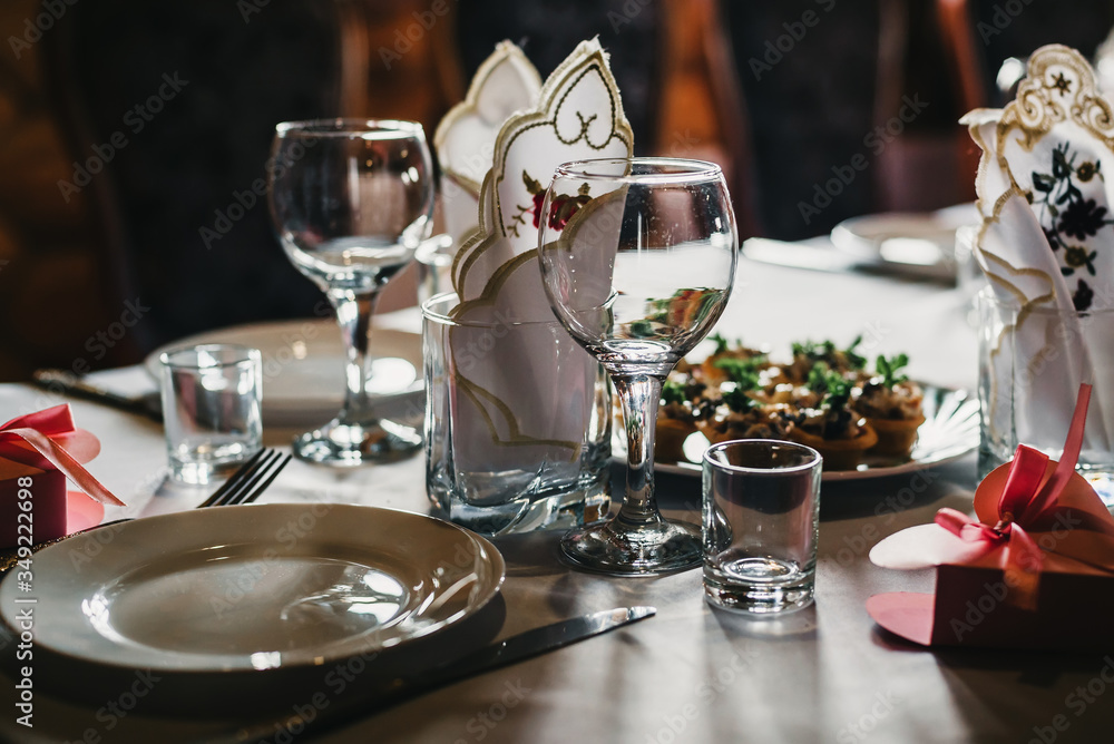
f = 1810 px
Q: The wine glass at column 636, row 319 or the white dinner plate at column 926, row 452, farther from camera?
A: It would be the white dinner plate.
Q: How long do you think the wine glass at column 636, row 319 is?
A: I make the wine glass at column 636, row 319 about 0.163 m.
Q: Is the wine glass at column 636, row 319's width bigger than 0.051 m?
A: Yes
